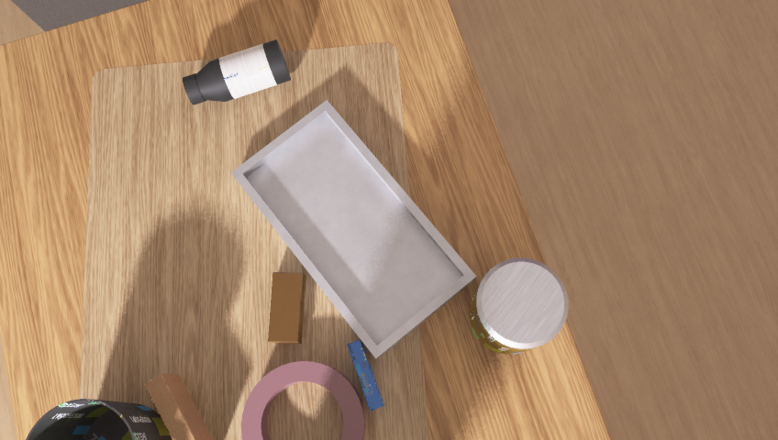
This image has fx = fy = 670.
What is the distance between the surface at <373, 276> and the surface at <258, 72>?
23.7 cm.
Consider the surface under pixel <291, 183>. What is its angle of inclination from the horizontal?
0 deg.
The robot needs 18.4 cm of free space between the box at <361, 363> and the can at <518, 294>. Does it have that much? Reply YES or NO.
NO.
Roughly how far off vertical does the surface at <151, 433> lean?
4 deg.
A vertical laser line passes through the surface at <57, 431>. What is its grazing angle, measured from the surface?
4 deg.
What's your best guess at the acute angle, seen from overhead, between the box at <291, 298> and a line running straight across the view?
88 deg.
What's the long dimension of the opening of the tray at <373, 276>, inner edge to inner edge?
21.8 cm.
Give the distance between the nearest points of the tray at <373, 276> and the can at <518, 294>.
0.9 cm.
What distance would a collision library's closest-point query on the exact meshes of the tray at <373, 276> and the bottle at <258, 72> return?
4.5 cm.
